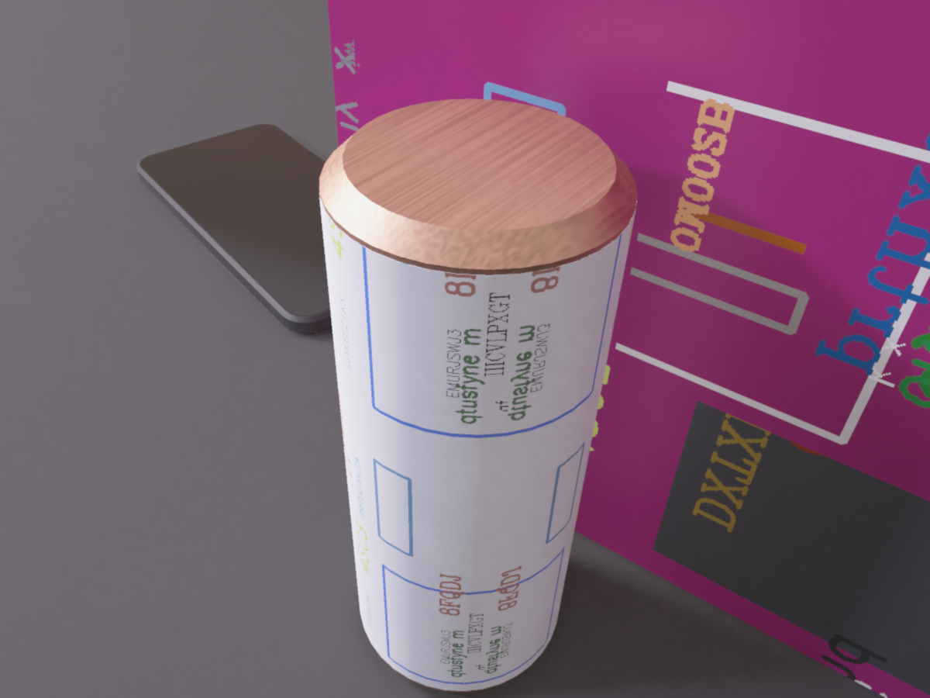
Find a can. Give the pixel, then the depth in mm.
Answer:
(470, 370), 130 mm

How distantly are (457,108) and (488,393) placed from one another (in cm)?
5.3

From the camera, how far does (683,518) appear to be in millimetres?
212

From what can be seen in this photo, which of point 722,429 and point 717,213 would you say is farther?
point 722,429

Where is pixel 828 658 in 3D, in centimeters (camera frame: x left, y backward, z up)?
(-9.3, -20.9, -7.9)

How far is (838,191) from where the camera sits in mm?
144

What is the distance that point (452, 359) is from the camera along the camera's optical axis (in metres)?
0.129

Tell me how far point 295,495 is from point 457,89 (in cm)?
13.3

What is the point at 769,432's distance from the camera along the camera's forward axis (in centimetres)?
18.1

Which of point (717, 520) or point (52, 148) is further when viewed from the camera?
point (52, 148)

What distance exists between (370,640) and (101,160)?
0.299m

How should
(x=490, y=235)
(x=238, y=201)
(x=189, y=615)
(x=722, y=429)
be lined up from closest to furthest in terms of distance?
(x=490, y=235)
(x=722, y=429)
(x=189, y=615)
(x=238, y=201)

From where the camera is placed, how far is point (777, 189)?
0.150 metres

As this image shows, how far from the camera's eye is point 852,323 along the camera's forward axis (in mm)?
156

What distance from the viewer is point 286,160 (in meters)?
0.391

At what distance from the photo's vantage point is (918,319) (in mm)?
148

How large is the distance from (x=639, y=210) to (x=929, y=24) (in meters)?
0.061

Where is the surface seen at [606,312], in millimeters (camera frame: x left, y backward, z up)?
(-24, -137, 6)
